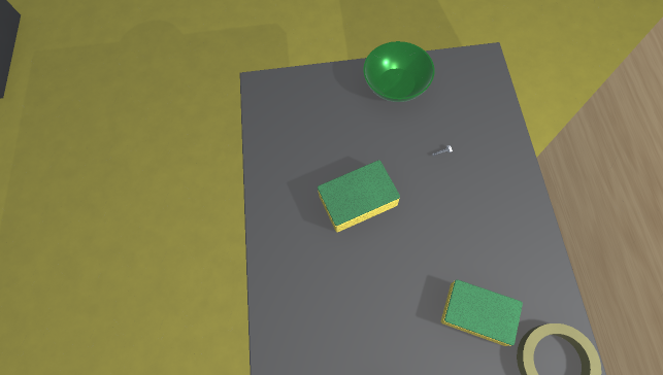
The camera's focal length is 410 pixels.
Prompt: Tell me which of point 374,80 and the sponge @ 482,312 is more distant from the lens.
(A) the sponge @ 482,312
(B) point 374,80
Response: B

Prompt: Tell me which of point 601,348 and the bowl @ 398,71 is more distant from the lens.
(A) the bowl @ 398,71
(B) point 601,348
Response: B

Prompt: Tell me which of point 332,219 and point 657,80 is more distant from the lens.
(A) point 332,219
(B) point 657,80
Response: B

